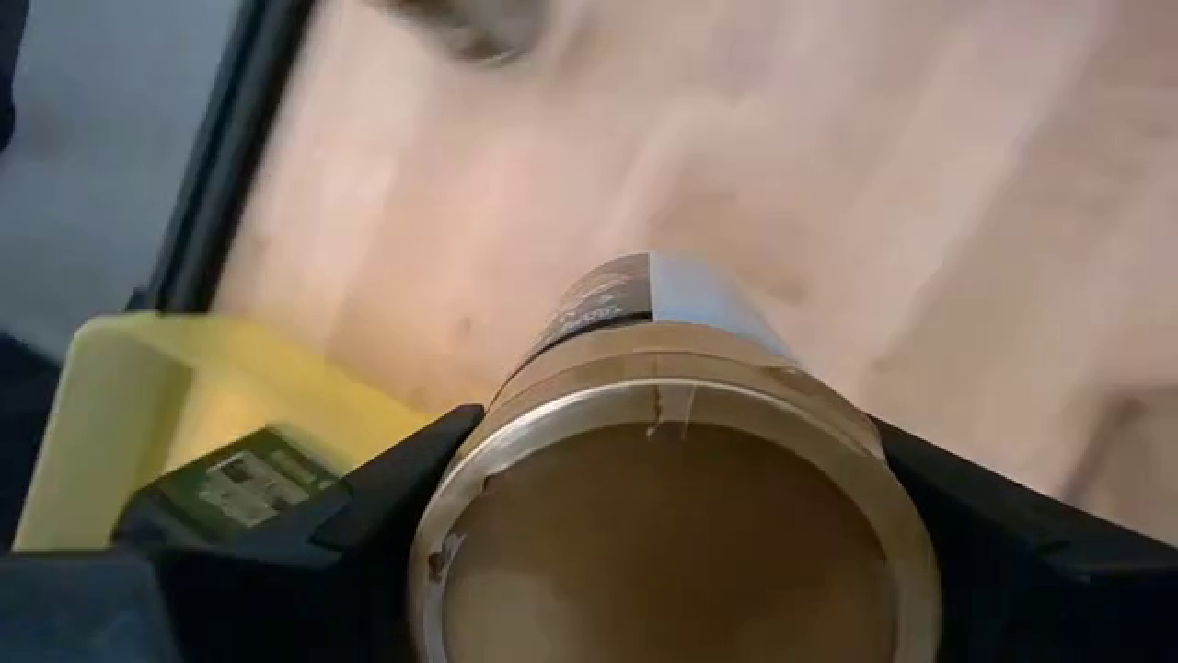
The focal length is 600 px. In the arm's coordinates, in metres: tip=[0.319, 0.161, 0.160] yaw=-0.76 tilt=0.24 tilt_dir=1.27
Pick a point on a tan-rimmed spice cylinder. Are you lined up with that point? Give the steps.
Tan-rimmed spice cylinder: at (672, 498)
Going straight down, the gripper lands at: (648, 441)
Error right in the image ≈ 0.004 m
Error up in the image ≈ 0.008 m (as if seen from straight overhead; perspective puts the point's pixel below the landing spot)
Image right, in the arm's axes = (cos(yaw), sin(yaw)) = (cos(-0.76), sin(-0.76)) = (0.725, -0.689)
Image up, in the arm's axes = (-sin(yaw), cos(yaw)) = (0.689, 0.725)
Move = error right × image right + error up × image up = 0.004 × (0.725, -0.689) + 0.008 × (0.689, 0.725) = (0.008, 0.003) m
Target = tip + move = (0.319, 0.161) + (0.008, 0.003) = (0.327, 0.164) m
Distance to move = √(0.008² + 0.003²) = 0.009 m
Lined up (within 0.02 m)? 0.009 < 0.02, so yes
